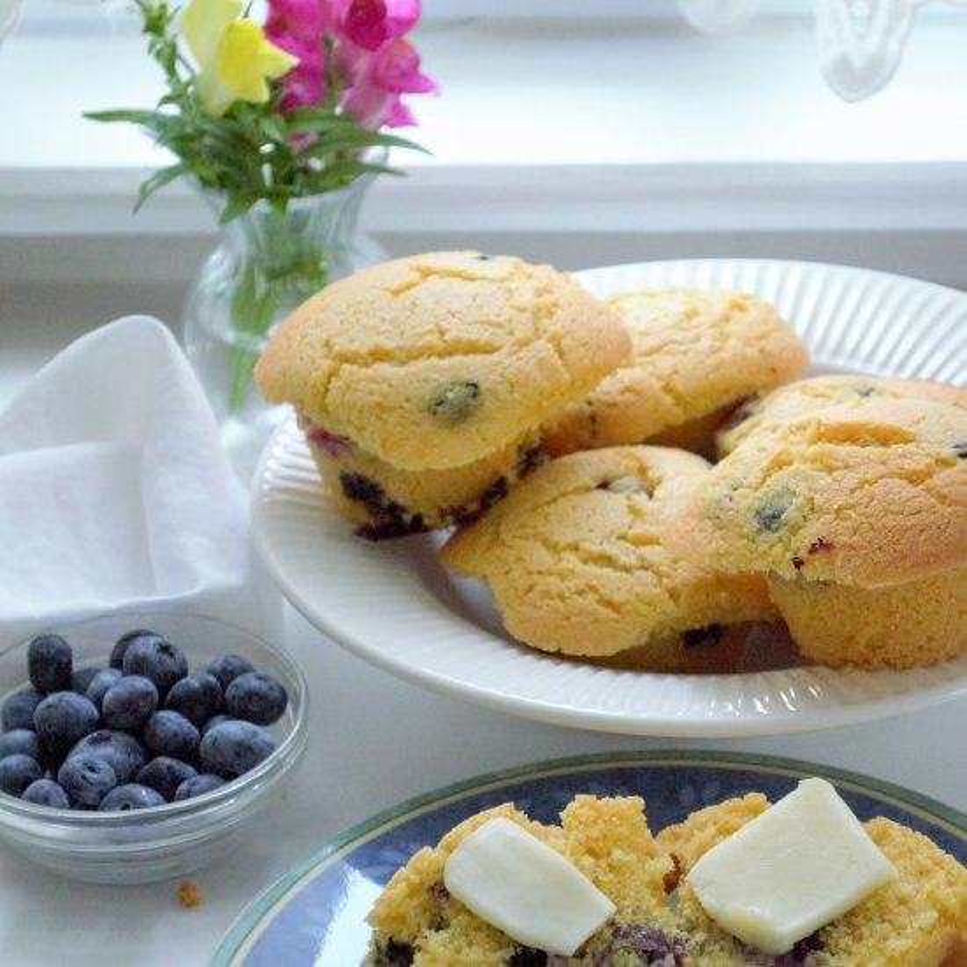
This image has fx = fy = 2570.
Jaw opening for the pink flower located at x=387, y=87 (cm)? Around 2.4cm.
Looking at the muffin located at x=435, y=378, how wide is it (cm)? Around 7.8cm.
Jaw opening for the pat of butter located at x=790, y=869 (cm)? Around 3.4cm.
How far does the blueberry located at x=113, y=751 lie from the point of view of this shot (cm)? Around 55.2cm.
distance from camera to the muffin located at x=435, y=378 (cm)? Around 59.4cm.
